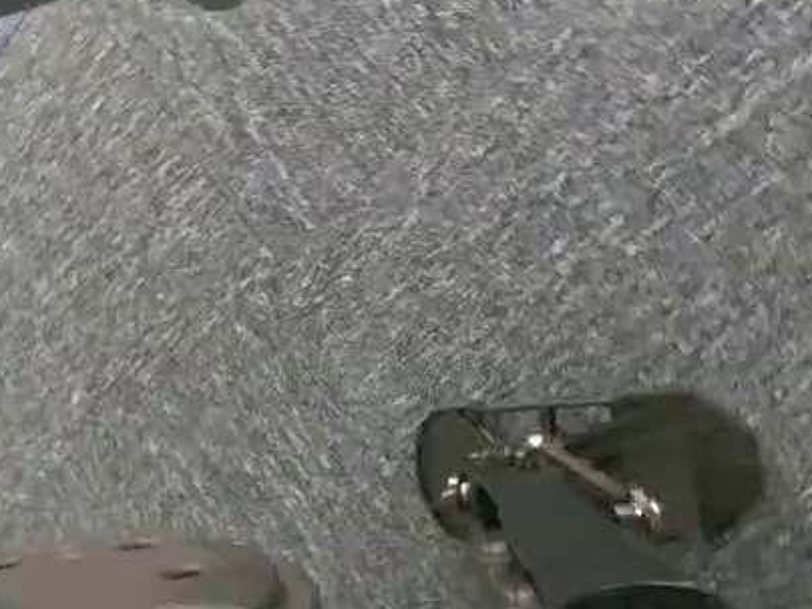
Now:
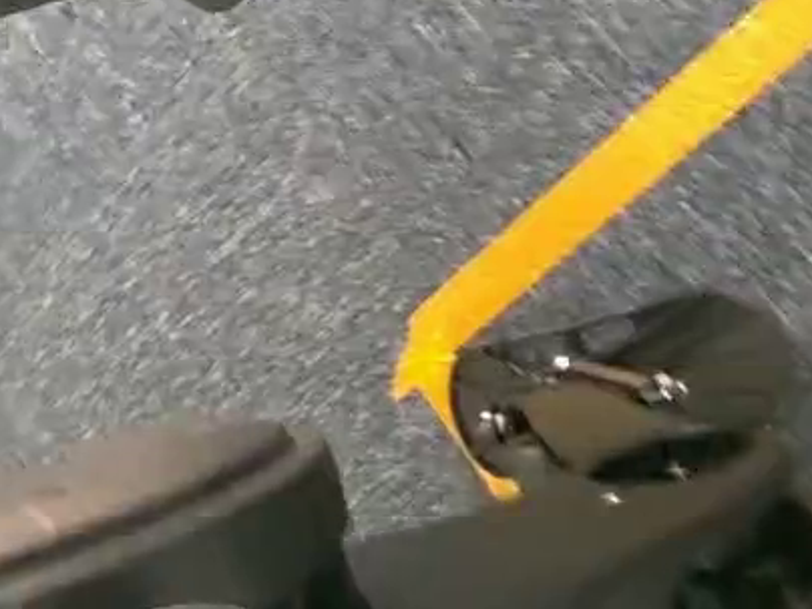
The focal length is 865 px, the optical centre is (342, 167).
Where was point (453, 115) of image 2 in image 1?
[444, 161]
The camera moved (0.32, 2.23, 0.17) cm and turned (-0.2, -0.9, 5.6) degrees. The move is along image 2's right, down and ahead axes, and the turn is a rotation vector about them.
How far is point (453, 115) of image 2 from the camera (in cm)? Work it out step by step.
In image 1: (444, 161)
Lens distortion: small
With the camera's turn undone = (444, 161) rotated by (0.2, 0.9, -5.6) degrees = (457, 147)
Disparity in y = 147 − 115 = 32 px
Pixels from centre = 147 − 167 = -20 px
Depth = (focal length × move down − pixels from centre × move ahead) ÷ disparity = (865 × 2.23 − (-20) × 0.17) ÷ 32 = (1928.95 − (-3.4)) ÷ 32 = 1932.35 ÷ 32 = 60.4 cm
